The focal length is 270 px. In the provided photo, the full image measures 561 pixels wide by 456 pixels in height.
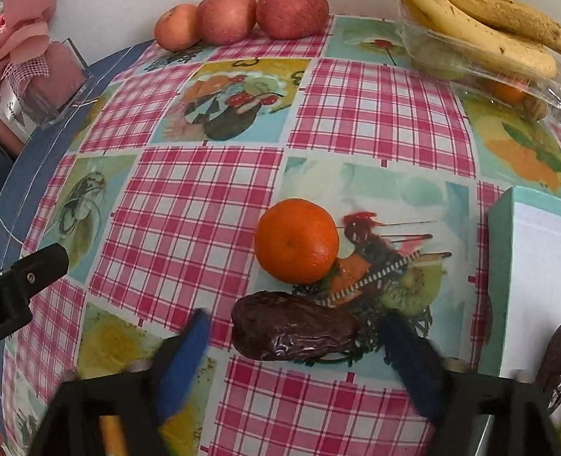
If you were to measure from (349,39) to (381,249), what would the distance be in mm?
236

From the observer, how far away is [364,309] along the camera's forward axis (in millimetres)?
123

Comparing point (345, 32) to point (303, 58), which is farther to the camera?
point (345, 32)

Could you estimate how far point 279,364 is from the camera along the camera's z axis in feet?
0.39

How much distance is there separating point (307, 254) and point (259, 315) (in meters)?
0.03

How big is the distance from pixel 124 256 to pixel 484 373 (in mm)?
226

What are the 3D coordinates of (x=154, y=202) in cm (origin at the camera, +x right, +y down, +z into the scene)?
(-9.0, -1.9, 17.4)

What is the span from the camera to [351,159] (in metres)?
0.15

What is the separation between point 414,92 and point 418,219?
0.378 ft

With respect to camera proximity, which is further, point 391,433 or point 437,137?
point 437,137

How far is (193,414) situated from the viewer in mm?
114

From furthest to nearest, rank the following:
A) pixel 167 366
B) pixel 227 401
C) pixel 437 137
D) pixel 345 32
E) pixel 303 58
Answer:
pixel 345 32 → pixel 303 58 → pixel 437 137 → pixel 227 401 → pixel 167 366

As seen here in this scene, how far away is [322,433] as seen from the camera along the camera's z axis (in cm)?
10.0

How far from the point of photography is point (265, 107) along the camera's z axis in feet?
0.61

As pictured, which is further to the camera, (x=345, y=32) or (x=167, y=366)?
(x=345, y=32)

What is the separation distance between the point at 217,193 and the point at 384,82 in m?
0.16

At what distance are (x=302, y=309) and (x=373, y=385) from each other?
55mm

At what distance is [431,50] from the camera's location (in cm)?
14.9

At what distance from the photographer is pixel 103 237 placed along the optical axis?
6.84 inches

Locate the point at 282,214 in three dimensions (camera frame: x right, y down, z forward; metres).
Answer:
(0.001, -0.006, 0.116)

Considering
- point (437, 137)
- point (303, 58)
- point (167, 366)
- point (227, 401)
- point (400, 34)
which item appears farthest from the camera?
point (303, 58)

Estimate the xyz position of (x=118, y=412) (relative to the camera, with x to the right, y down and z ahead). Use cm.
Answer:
(-4.5, 4.9, 4.8)

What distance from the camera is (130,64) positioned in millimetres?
310
